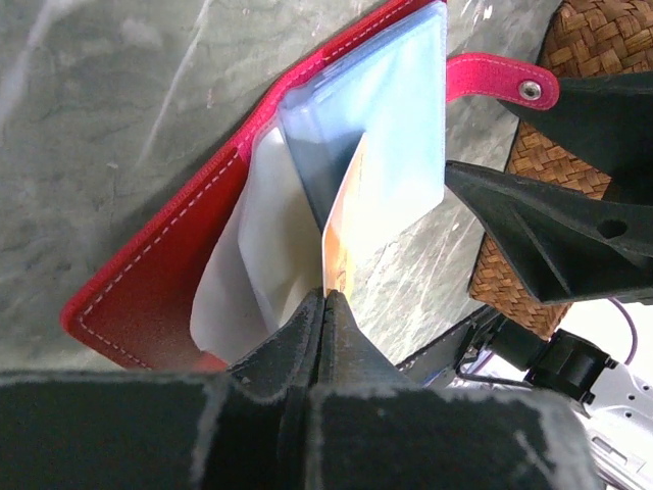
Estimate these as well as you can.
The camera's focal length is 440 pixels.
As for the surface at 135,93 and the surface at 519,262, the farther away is the surface at 519,262.
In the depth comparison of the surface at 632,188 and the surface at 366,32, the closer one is the surface at 366,32.
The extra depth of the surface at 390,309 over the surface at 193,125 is 7 inches.
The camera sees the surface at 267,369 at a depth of 3 inches.
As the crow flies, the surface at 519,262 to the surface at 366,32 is 5 inches.
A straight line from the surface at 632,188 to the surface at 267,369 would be 8 inches long.
